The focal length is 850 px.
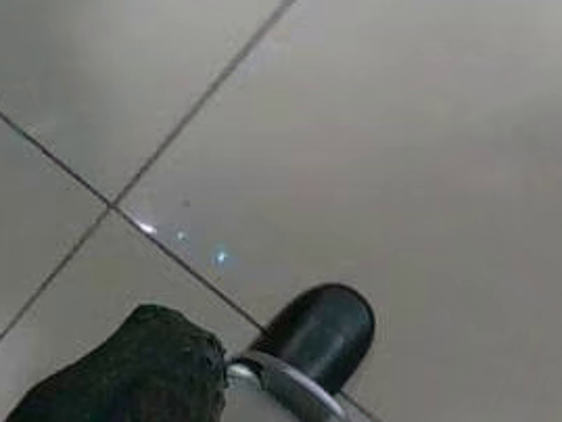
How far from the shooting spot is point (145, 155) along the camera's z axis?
61.6 centimetres

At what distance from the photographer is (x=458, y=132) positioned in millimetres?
607

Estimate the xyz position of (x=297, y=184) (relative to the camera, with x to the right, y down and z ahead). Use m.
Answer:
(0.013, -0.018, 0.611)

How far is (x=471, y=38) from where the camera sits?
605 millimetres

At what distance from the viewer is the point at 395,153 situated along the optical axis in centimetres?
60.8

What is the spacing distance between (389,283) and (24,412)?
53.7 cm

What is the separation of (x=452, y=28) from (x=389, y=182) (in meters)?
0.119

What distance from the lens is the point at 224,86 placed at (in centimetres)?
61.3

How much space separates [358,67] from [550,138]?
0.149m

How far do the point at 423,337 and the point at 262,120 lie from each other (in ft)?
0.636

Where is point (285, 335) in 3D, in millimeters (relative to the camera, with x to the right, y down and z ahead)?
(4, 87, 593)

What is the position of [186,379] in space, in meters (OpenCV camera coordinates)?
(-0.010, 0.018, 0.093)

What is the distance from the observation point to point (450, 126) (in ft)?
1.991

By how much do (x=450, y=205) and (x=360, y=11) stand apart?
151 mm

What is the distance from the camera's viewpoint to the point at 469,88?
0.606m

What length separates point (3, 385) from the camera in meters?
0.621

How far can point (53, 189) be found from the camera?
621 mm

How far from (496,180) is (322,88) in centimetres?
14.1
